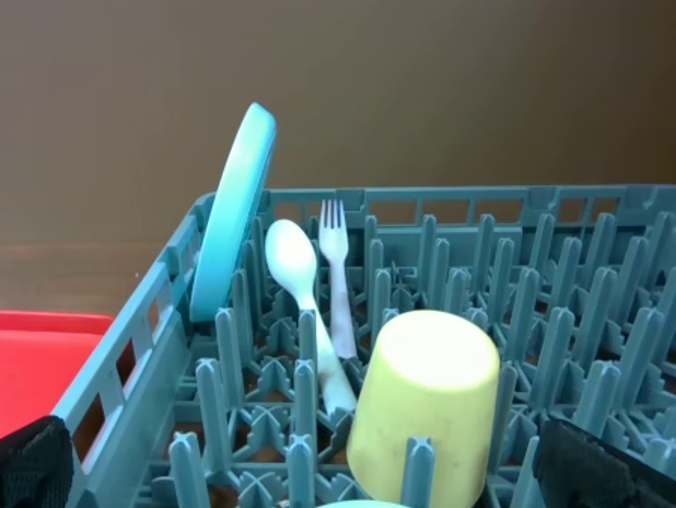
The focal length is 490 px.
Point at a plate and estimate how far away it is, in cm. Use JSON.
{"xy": [250, 156], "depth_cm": 32.5}
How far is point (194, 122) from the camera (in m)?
0.570
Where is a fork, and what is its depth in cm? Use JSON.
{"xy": [333, 238], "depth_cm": 41.3}
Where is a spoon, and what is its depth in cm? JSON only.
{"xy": [289, 254], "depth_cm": 33.3}
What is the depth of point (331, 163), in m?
0.586
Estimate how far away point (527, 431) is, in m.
0.297
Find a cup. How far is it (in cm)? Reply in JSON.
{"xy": [426, 398], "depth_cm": 21.3}
